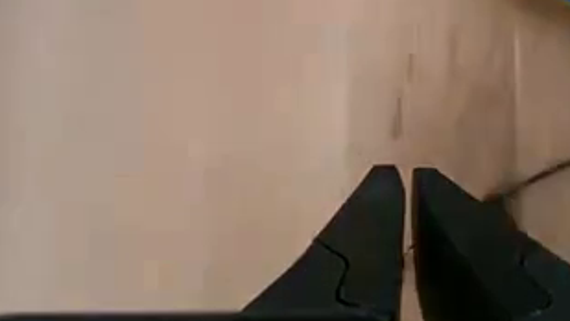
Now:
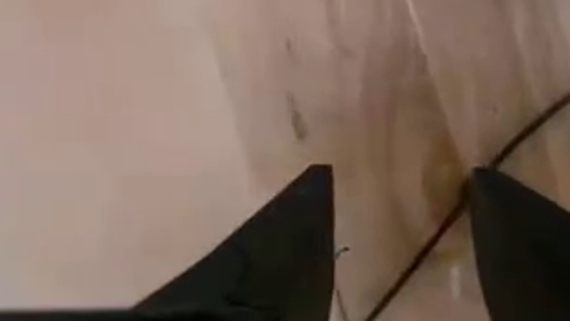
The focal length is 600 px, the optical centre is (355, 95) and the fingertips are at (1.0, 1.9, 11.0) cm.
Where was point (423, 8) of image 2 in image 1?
[526, 64]
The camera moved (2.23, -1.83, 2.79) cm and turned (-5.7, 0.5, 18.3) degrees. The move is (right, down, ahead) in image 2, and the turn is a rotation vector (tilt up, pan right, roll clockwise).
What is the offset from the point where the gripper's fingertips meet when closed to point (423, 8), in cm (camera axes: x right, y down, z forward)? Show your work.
Match in image 1: (526, 64)
Lens distortion: small
Without the rotation = (526, 64) rotated by (5.7, -0.5, -18.3) degrees = (495, -47)
Disparity in x = 495 − 423 = 72 px
Pixels from centre = 495 − 355 = 140 px
Depth = (focal length × move right − pixels from centre × move ahead) / disparity = (600 × 2.23 − 140 × 2.79) / 72 = (1338 − 390.6) / 72 = 947.4 / 72 = 13.2 cm
Right of the camera = (x − centre x) × depth / focal length = (423 − 355) × 13.2 / 600 = 1.5 cm
Down from the camera = (y − centre y) × depth / focal length = (8 − 95) × 13.2 / 600 = -1.9 cm
Offset = (right, down, depth) − fingertips = (1.5, -1.9, 13.2) − (1.0, 1.9, 11.0) = (0.5, -3.8, 2.2) cm
Would closing now pinch that exact spot? no
